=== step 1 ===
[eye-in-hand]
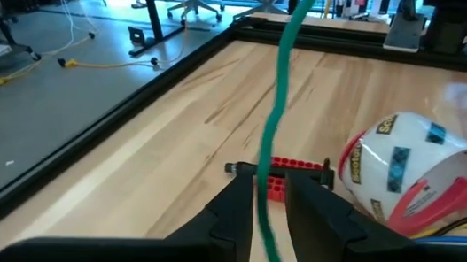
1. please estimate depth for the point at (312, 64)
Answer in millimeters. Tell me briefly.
Roughly 484 millimetres from the viewpoint.
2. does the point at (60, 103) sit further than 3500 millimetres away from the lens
No
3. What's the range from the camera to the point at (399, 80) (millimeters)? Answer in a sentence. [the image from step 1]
It's about 421 millimetres away.
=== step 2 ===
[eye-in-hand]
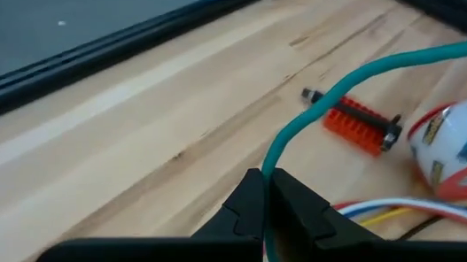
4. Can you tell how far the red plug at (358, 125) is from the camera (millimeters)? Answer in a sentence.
Its depth is about 292 millimetres.
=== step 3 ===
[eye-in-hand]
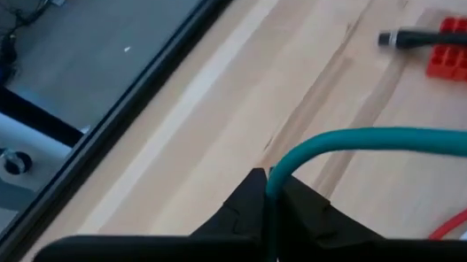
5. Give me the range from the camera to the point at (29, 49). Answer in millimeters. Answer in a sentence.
I'd estimate 2310 millimetres.
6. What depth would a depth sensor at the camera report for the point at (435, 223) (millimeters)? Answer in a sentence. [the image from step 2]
The point at (435, 223) sits about 248 millimetres away.
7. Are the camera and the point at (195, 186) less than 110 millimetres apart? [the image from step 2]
No
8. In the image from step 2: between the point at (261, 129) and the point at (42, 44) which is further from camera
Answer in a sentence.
That would be the point at (42, 44).
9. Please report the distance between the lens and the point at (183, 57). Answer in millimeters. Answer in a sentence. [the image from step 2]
It's roughly 348 millimetres from the lens.
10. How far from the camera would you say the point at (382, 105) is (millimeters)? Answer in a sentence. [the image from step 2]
It's about 336 millimetres away.
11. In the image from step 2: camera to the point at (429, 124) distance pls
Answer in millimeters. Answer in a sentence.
That's 235 millimetres.
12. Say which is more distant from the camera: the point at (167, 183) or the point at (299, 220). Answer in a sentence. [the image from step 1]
The point at (167, 183), it's more distant.
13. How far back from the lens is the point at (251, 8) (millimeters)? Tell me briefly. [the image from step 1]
3049 millimetres.
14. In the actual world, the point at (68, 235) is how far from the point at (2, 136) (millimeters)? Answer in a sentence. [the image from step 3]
I'd say 1148 millimetres.
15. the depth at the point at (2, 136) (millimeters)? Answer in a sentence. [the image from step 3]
It's about 1122 millimetres away.
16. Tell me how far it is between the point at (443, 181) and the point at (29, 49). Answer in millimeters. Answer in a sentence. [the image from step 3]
I get 2867 millimetres.
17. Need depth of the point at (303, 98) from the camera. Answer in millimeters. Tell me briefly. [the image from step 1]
Estimated at 405 millimetres.
